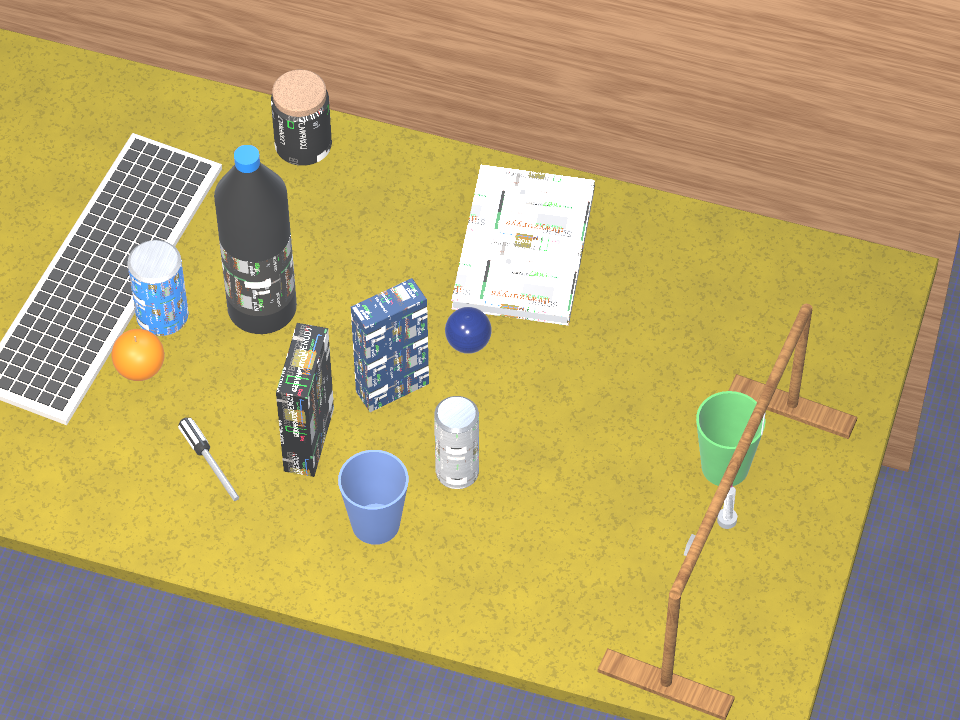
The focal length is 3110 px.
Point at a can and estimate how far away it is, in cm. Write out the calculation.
Pixel: (456, 442)
Edges: (435, 442), (478, 442)
Size in the image = 478 - 435 = 43 px
Physical size: about 5.1 cm
Distance = focal length * physical size / size in the image = 3110 * 5.1 / 43 = 368.9 cm
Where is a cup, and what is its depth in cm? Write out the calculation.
Pixel: (374, 494)
Edges: (361, 540), (379, 450)
Size in the image = sqrt((379 - 361)^2 + (540 - 450)^2) = 92 px
Physical size: about 11.2 cm
Distance = focal length * physical size / size in the image = 3110 * 11.2 / 92 = 378.6 cm
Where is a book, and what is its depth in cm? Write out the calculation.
Pixel: (524, 244)
Edges: (466, 233), (581, 255)
Size in the image = sqrt((581 - 466)^2 + (255 - 233)^2) = 117 px
Physical size: about 15.0 cm
Distance = focal length * physical size / size in the image = 3110 * 15.0 / 117 = 398.7 cm
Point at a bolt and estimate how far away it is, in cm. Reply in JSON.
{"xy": [728, 511], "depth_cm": 360.8}
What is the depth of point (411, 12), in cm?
417.9
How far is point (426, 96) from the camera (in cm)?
431.9
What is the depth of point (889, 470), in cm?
471.2
